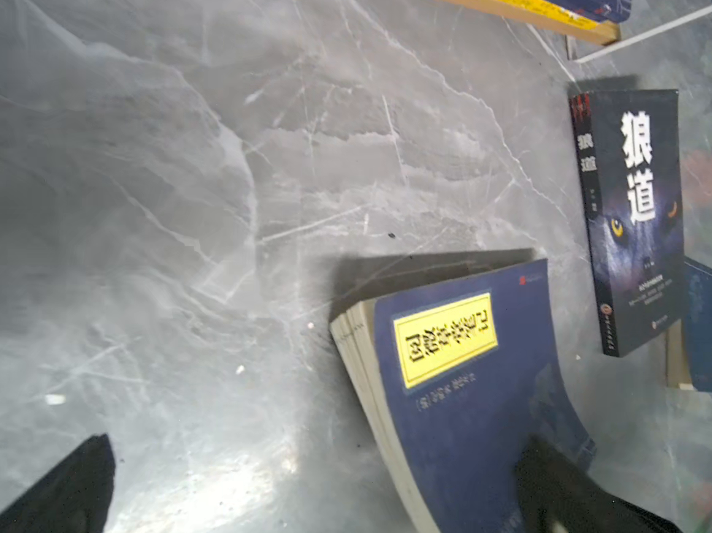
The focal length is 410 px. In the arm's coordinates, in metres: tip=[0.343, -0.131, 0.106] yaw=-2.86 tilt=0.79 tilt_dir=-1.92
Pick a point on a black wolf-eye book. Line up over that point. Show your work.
Black wolf-eye book: pixel (634, 217)
Where the gripper would land: (196, 385)
Offset right in the image ≈ 0.385 m
Offset up in the image ≈ 0.097 m
Image right, in the arm's axes = (cos(yaw), sin(yaw)) = (cos(-2.86), sin(-2.86)) = (-0.961, -0.278)
Image up, in the arm's axes = (-sin(yaw), cos(yaw)) = (0.278, -0.961)
Move = offset right * image right + offset up * image up = 0.385 * (-0.961, -0.278) + 0.097 * (0.278, -0.961) = (-0.343, -0.200) m
Goal = tip + move = (0.343, -0.131) + (-0.343, -0.200) = (0.000, -0.331) m
Length of the move = sqrt((-0.343)^2 + (-0.200)^2) = 0.397 m
Lined up before the move (within 0.02 m)? 0.397 >= 0.02, so no
